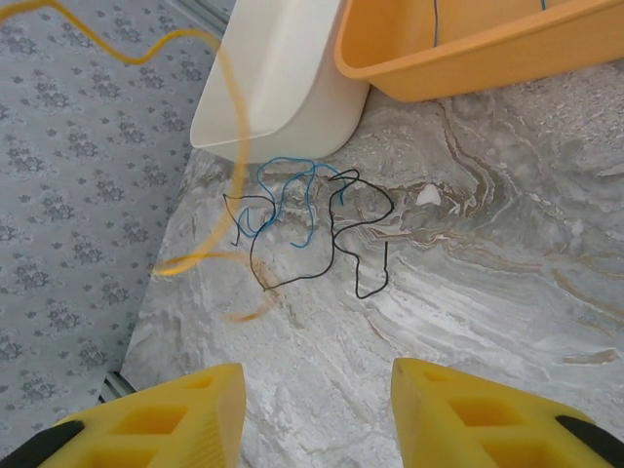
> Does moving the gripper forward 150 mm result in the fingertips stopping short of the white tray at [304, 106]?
yes
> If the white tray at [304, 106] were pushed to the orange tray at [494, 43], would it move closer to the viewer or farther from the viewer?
closer
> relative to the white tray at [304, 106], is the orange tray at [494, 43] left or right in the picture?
right
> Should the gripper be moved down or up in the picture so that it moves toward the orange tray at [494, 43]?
up
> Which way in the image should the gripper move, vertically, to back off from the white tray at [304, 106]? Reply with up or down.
down
